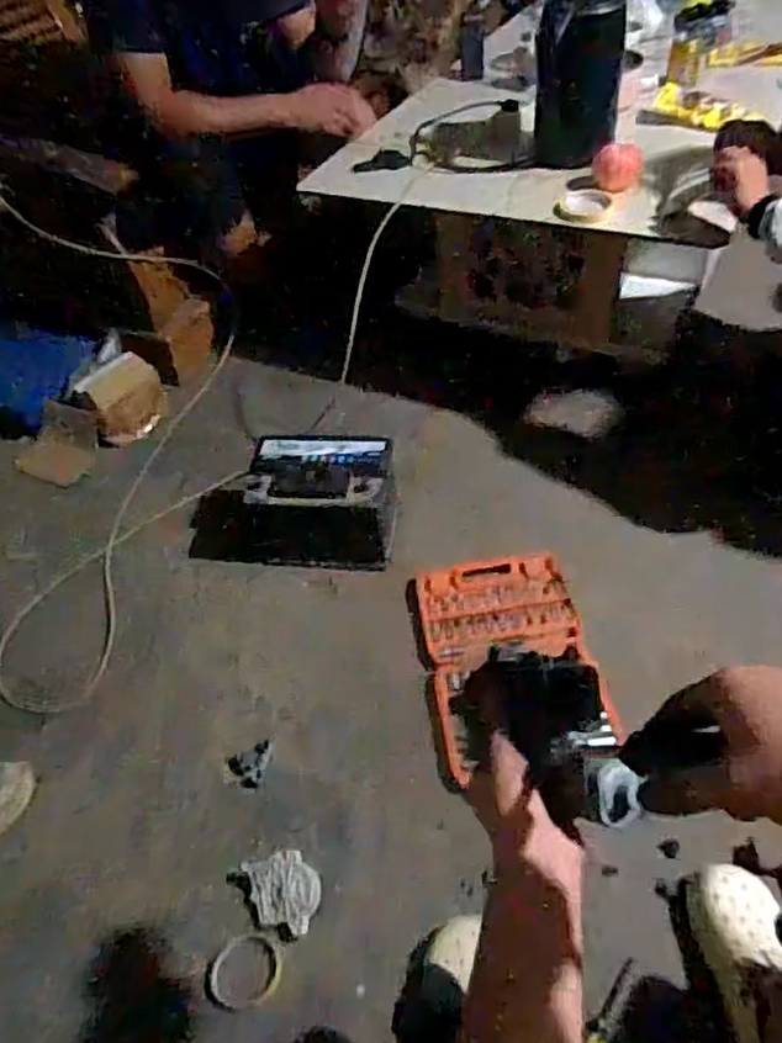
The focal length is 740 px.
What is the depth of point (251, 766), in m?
1.123
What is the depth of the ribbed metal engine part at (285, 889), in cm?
96.2
